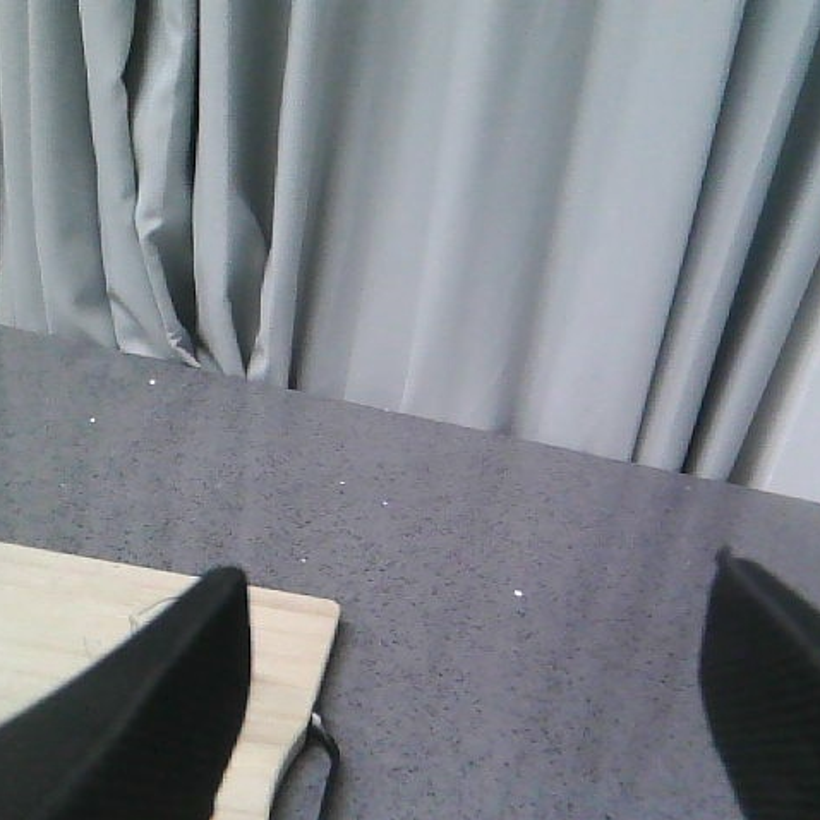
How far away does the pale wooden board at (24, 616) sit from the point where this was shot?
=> Roughly 0.464 m.
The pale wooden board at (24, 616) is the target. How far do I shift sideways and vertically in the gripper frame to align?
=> 0.251 m to the left and 0.206 m down.
